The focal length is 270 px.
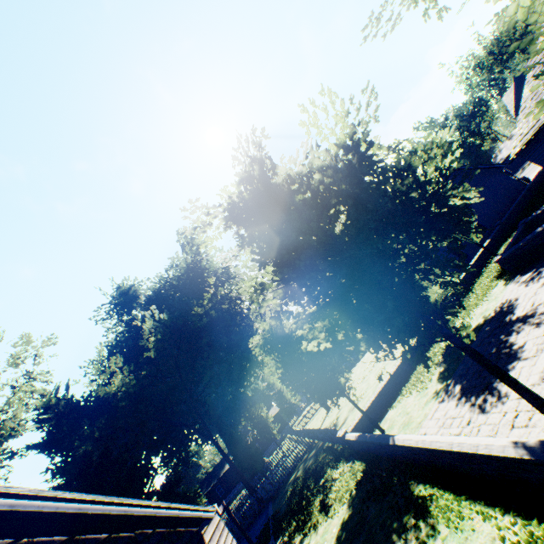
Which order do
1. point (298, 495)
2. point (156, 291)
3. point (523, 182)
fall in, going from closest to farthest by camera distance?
point (298, 495) < point (523, 182) < point (156, 291)

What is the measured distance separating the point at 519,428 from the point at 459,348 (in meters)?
2.70

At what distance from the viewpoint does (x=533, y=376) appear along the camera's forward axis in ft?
22.1

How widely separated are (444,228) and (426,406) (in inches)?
354

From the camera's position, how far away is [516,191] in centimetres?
2605

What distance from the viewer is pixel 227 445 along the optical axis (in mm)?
39688

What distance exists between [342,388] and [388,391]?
315 cm

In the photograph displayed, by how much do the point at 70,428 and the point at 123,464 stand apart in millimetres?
6891

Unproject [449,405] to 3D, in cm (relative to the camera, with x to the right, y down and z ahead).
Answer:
(596, 450, 914)

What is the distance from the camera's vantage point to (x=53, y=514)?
11.9 ft

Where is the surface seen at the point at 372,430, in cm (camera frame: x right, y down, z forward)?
(507, 798, 1370)

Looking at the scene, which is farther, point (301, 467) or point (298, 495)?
point (301, 467)

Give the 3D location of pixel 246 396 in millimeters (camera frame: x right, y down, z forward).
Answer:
(-6863, 32963, 72000)

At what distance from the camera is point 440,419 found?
8.95 metres

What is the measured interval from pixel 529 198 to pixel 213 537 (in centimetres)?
3089

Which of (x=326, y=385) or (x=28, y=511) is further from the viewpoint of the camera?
(x=326, y=385)

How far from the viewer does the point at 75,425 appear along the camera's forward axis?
29688mm

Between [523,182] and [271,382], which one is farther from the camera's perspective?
[271,382]

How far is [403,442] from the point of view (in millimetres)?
7957

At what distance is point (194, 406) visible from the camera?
26.7 metres

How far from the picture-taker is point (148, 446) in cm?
2864

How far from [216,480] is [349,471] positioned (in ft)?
172

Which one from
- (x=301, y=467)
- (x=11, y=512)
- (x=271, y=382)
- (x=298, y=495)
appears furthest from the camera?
(x=271, y=382)
